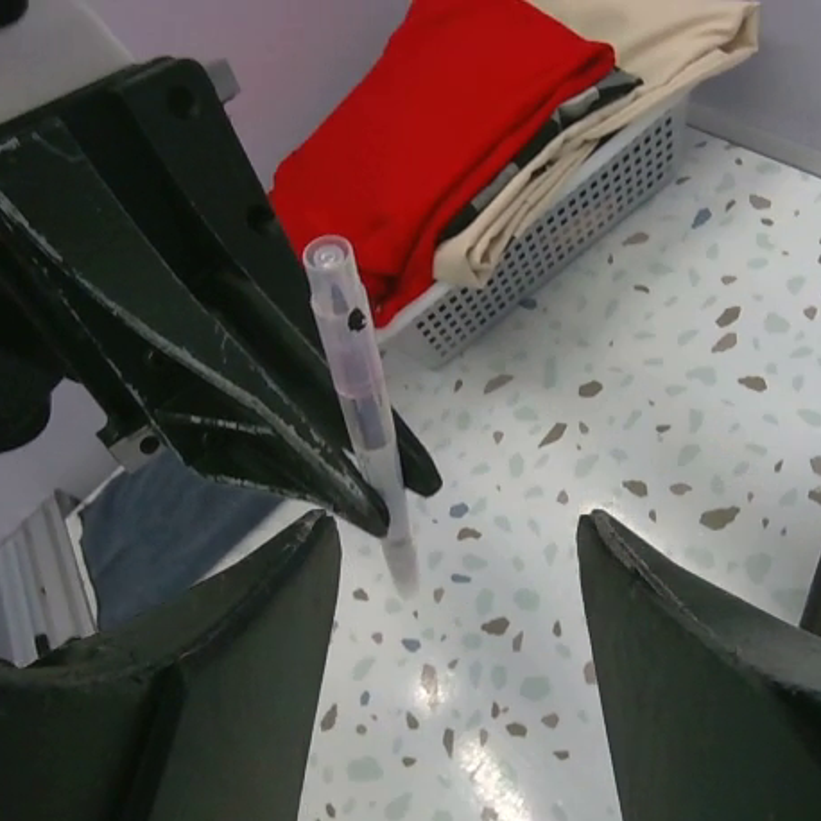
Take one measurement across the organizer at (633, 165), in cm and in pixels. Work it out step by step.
Actual size ≈ 27.9 cm
Edges: (403, 352), (683, 125)
Size in the image = √((683 − 403)² + (352 − 125)²) = 360 px
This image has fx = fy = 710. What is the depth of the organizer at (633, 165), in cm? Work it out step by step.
Distance from the camera = focal length × actual size / size in the image = 710 × 27.9 / 360 = 55.0 cm
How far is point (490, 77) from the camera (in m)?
0.50
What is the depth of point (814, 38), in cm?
48.6
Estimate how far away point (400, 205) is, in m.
0.51
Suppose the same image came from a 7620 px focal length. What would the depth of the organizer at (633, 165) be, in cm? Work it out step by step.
Distance from the camera = focal length × actual size / size in the image = 7620 × 27.9 / 360 = 590.5 cm
